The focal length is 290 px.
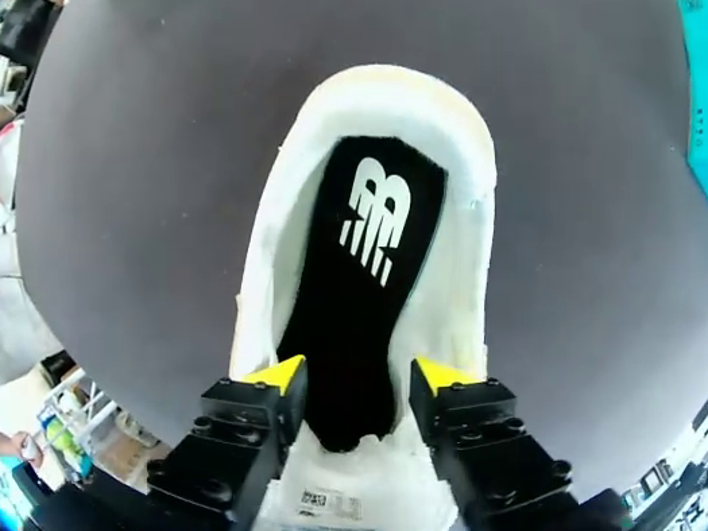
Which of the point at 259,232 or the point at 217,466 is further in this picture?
the point at 259,232

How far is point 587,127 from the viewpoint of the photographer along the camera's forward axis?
0.13 meters

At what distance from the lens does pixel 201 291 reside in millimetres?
210

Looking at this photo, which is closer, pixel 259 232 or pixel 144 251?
pixel 259 232

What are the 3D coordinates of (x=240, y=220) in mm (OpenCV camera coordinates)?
(-80, -31, 187)

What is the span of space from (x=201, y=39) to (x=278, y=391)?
0.816 ft

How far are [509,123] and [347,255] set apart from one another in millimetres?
131

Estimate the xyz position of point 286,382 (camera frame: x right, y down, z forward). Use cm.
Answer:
(-2.4, 4.2, 9.4)

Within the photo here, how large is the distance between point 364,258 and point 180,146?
0.17m

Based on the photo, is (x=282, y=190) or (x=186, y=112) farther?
(x=186, y=112)

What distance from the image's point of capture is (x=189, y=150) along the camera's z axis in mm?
176

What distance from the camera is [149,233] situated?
0.20 m

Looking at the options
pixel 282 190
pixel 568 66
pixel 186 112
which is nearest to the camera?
pixel 282 190

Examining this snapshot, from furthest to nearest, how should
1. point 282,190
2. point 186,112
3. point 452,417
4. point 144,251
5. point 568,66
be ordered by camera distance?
point 144,251 > point 186,112 > point 568,66 > point 282,190 > point 452,417

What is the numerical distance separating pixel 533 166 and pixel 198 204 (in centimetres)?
23.7

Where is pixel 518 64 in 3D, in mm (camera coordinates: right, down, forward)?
(108, -132, 128)

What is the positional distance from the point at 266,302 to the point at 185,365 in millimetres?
211

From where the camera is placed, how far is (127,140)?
18.0 cm

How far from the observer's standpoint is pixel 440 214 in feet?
0.40

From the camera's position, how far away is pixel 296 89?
15.5 cm

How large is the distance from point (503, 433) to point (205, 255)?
21.6 centimetres

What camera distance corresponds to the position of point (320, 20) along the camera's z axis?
13.7 cm

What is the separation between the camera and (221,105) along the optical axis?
0.537 ft
